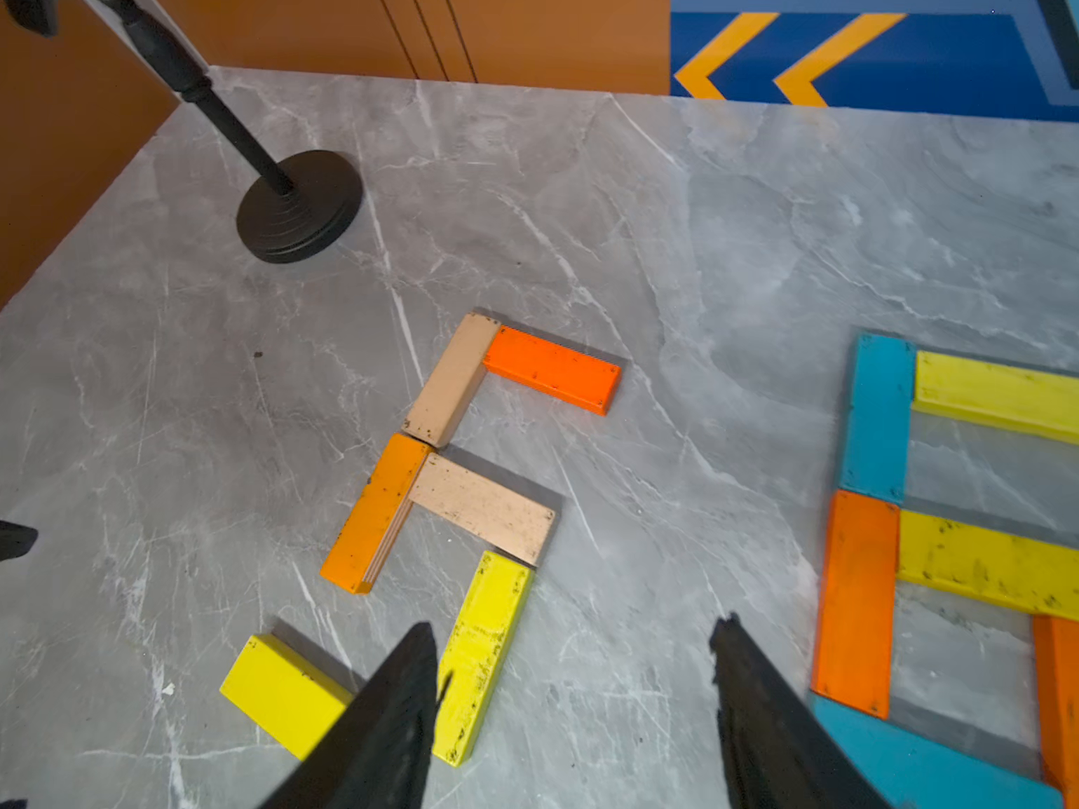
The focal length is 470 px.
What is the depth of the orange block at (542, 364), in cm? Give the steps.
Real size: about 9.0 cm
Edge pixels: (491, 344), (614, 392)
Size in the image = sqrt((614 - 491)^2 + (392 - 344)^2) = 132 px
Depth = focal length * real size / size in the image = 470 * 9.0 / 132 = 32.0 cm
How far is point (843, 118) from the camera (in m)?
0.363
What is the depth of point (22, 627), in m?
0.312
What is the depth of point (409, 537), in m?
0.290
